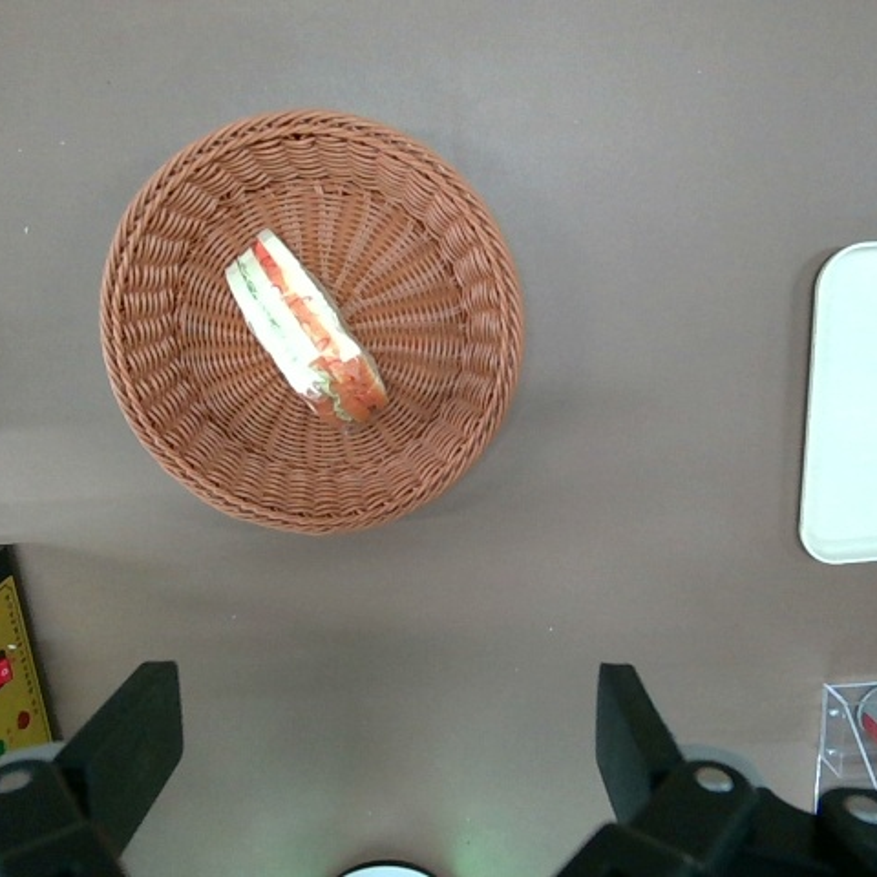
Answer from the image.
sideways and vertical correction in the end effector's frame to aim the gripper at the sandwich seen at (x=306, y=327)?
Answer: left: 0.074 m; up: 0.079 m
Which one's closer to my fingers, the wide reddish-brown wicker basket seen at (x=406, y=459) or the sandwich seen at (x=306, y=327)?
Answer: the sandwich
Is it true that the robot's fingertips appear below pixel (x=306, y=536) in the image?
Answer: yes
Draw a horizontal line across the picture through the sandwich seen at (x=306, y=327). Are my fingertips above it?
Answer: no
